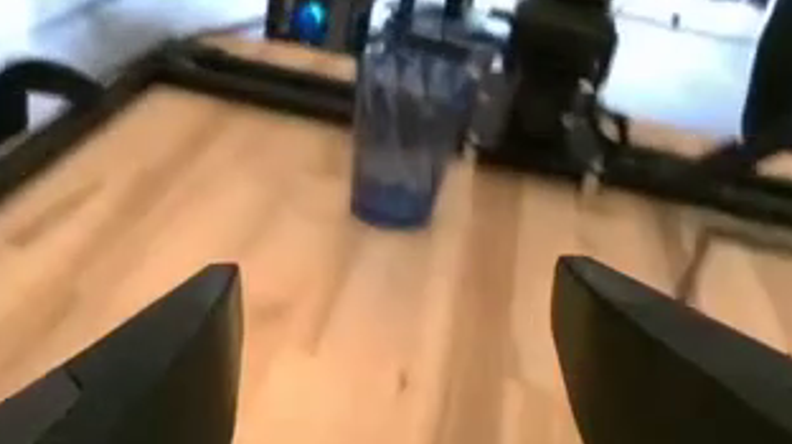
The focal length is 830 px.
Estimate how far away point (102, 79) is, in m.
0.727
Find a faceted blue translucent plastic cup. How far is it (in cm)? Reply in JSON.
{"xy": [415, 82], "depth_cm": 59.8}
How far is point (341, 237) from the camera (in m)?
0.602
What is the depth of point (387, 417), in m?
0.444
